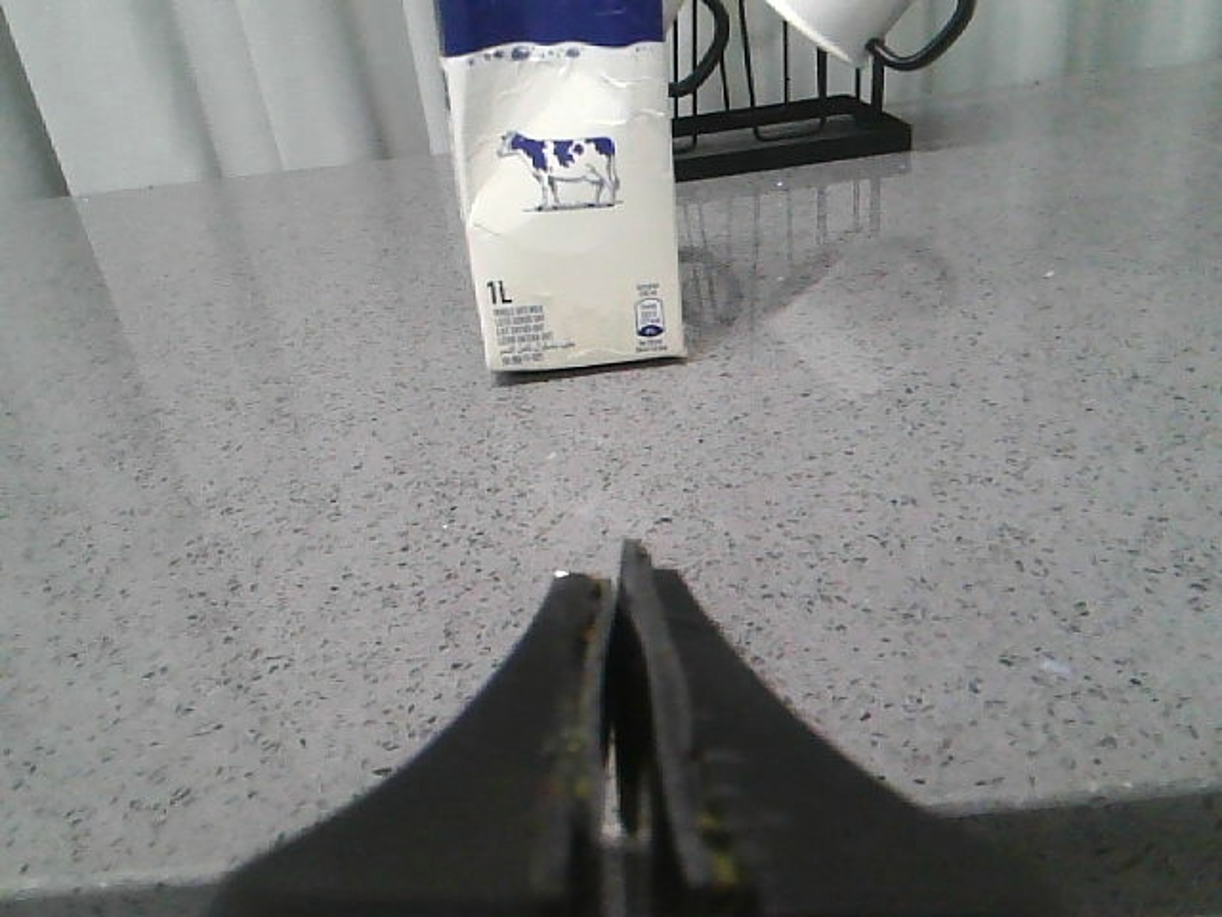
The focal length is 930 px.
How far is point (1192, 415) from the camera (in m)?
0.272
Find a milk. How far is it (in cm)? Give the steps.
Pixel: (562, 211)
Edge pixels: (456, 188), (673, 178)
Apparent size = √((673 - 456)² + (188 - 178)²) = 217 px
Actual size ≈ 7.3 cm
Depth = focal length · actual size / apparent size = 930 · 7.3 / 217 = 31.3 cm
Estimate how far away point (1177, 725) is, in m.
0.177
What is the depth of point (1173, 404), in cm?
27.8
